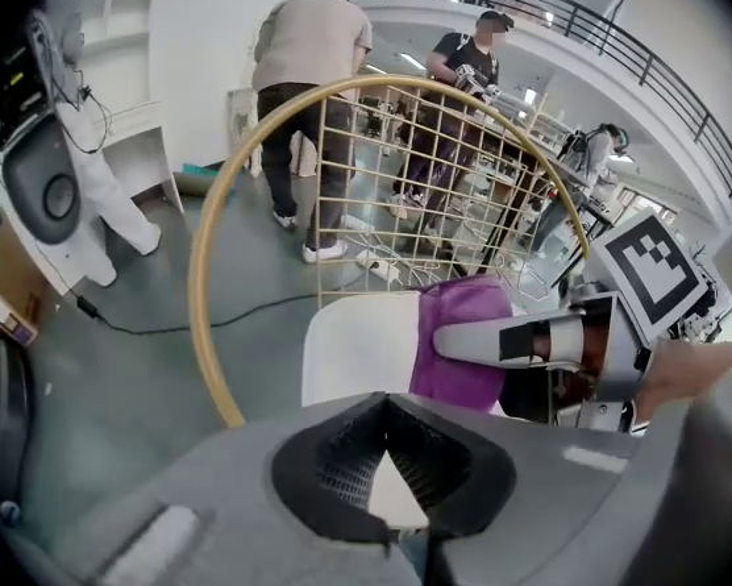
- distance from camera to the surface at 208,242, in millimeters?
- about 110 millimeters
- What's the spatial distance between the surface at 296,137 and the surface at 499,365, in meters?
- about 2.018 meters
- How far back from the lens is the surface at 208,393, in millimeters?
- about 509 millimeters
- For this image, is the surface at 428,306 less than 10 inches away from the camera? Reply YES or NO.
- YES
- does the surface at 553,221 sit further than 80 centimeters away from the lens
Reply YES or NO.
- YES
